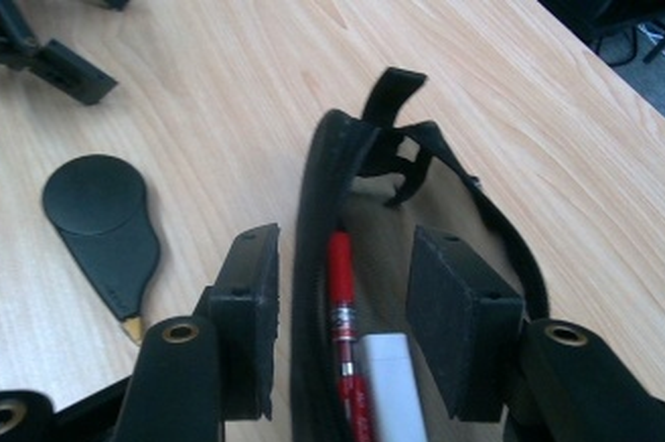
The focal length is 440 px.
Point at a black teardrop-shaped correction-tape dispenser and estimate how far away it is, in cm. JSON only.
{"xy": [94, 193], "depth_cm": 21.7}
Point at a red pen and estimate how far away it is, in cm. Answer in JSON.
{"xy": [351, 380], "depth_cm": 18.3}
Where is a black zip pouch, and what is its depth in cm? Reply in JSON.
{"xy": [390, 185], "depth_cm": 25.9}
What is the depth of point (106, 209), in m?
0.21
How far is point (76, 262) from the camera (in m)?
0.20
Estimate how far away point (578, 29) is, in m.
1.40
